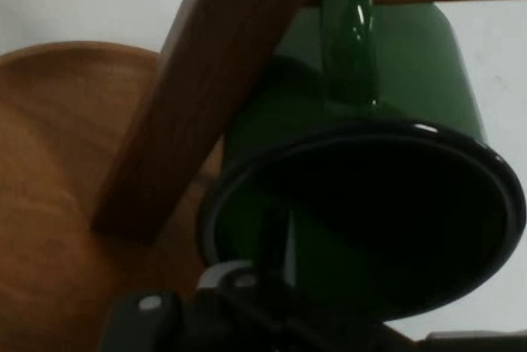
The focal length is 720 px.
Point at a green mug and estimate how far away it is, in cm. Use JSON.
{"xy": [354, 139], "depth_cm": 16.4}
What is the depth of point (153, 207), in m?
0.230
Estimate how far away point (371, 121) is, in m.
0.163
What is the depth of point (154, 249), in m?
0.248
